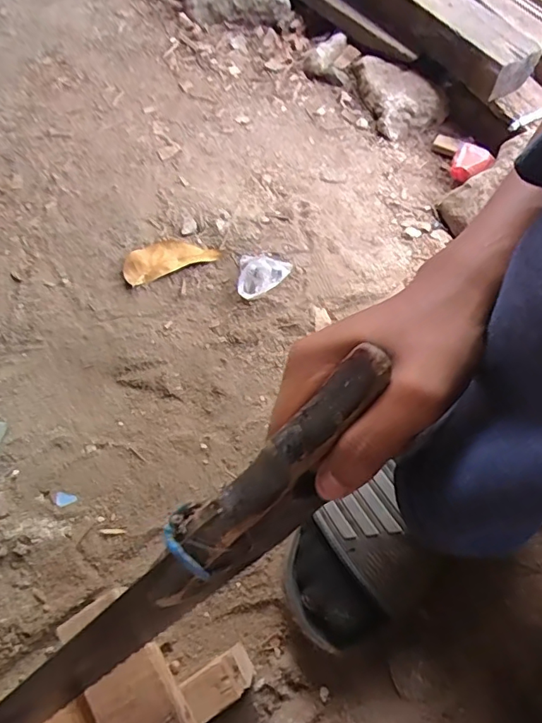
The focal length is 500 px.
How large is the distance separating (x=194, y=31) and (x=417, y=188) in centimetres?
41.1

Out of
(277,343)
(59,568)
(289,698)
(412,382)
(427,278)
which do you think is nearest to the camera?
(412,382)

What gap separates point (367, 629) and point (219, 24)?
0.792 metres

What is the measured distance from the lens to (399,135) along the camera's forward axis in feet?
2.155

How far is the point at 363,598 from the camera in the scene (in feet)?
1.250

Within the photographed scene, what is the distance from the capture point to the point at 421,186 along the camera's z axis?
632 millimetres

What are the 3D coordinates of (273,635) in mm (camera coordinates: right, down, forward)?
(2, 222, 410)

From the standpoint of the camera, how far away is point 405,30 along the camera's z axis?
669 mm

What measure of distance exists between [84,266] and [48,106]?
0.914 ft

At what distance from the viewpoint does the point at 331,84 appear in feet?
2.249

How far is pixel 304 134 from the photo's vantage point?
0.661 meters

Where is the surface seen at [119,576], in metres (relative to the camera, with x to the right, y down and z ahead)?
(-0.128, 0.182, 0.428)

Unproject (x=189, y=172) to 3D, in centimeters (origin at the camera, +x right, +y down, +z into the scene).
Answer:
(-10.3, -23.9, 63.3)

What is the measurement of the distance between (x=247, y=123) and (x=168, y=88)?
0.467 ft

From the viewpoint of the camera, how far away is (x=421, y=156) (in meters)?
0.658

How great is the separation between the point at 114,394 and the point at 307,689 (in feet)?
1.010

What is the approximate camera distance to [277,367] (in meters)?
0.502

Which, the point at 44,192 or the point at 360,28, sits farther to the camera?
the point at 360,28

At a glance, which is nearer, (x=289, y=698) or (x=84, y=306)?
(x=289, y=698)

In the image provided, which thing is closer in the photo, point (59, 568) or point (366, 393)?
point (366, 393)

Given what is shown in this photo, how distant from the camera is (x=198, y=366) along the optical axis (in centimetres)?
51.0

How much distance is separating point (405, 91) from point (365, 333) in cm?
57.3

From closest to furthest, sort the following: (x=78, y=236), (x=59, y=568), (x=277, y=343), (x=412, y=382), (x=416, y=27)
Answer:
(x=412, y=382) → (x=59, y=568) → (x=277, y=343) → (x=78, y=236) → (x=416, y=27)
